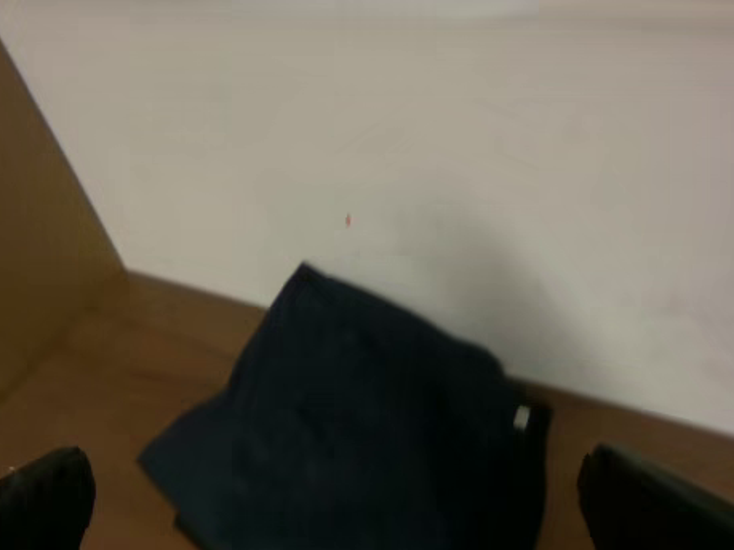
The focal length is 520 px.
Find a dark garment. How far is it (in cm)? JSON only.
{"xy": [354, 466], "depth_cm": 42.7}
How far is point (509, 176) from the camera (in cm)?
38.5
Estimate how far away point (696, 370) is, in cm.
44.3
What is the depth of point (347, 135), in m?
0.416
